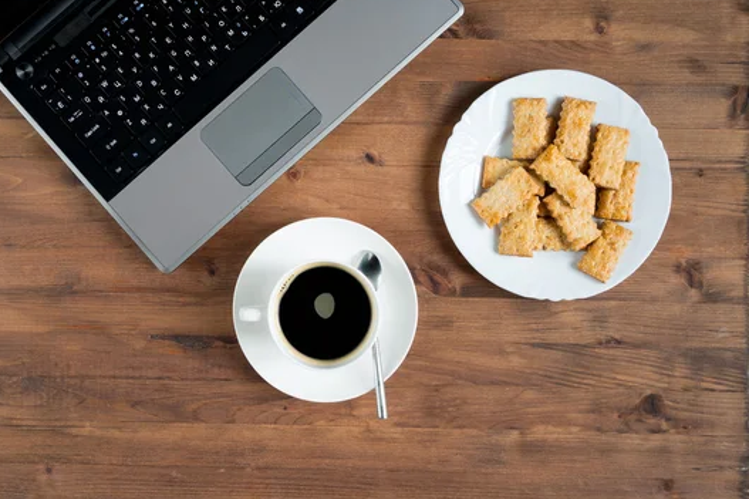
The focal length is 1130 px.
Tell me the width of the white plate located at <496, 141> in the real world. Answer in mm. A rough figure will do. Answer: I'd say 194 millimeters.
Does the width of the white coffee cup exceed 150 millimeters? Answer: no
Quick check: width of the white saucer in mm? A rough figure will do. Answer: About 157 millimeters across.
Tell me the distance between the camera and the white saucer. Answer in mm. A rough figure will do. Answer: About 963 millimeters from the camera.
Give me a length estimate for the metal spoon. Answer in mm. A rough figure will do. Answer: Probably 144 millimeters.
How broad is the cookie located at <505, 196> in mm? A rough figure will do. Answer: About 27 millimeters across.
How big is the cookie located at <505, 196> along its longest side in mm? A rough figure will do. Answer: It's 55 millimeters long.
